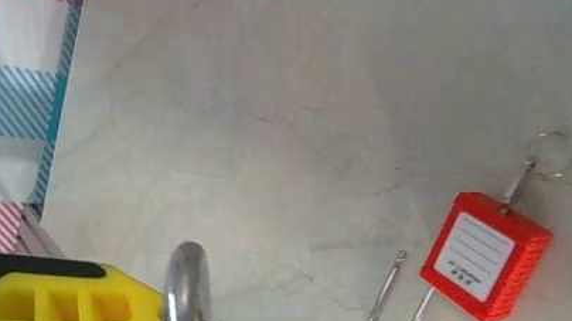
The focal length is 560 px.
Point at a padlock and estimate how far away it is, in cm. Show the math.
Location: (487, 251)
Edge pixels: (447, 219), (519, 293)
Apparent size = sqrt((519 - 447)^2 + (293 - 219)^2) = 103 px
True size ≈ 4.3 cm
Distance = focal length * true size / apparent size = 560 * 4.3 / 103 = 23.4 cm
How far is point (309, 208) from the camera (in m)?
0.34
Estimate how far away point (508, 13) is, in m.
0.26
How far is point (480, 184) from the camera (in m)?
0.26
